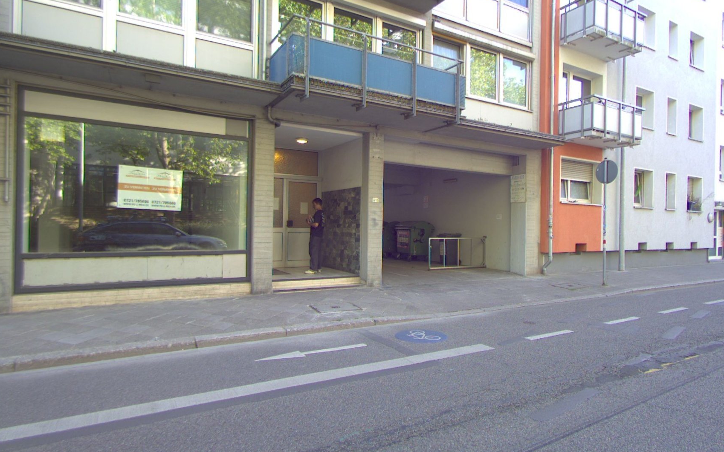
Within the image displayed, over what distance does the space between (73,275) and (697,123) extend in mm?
21509

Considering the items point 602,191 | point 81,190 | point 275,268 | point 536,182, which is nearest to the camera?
point 275,268

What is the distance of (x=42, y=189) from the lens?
1077 centimetres

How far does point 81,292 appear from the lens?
6.89 metres

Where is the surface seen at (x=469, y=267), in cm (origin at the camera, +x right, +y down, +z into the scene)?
(320, 119, 1251)

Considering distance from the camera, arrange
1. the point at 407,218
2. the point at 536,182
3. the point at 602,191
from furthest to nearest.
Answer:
the point at 407,218 → the point at 602,191 → the point at 536,182

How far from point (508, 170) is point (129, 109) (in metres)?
9.85

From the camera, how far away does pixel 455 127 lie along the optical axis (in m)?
9.96

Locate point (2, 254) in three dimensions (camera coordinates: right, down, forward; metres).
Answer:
(-5.36, 0.40, 6.33)

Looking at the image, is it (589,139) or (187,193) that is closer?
(589,139)

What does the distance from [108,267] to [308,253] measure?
13.7 feet

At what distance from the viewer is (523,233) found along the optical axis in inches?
476

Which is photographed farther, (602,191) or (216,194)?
(602,191)

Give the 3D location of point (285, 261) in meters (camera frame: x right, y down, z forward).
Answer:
(-2.01, 0.89, 11.12)

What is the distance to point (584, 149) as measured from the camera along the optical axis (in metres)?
13.2

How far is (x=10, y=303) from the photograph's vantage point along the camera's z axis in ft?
21.2

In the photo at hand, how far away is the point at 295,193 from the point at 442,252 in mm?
4825

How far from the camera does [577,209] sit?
1297cm

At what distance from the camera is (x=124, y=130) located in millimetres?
7630

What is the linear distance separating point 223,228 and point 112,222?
12.3 meters

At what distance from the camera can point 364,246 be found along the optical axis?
9.47 metres

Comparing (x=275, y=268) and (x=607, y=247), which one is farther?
(x=607, y=247)

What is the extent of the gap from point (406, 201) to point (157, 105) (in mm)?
11336
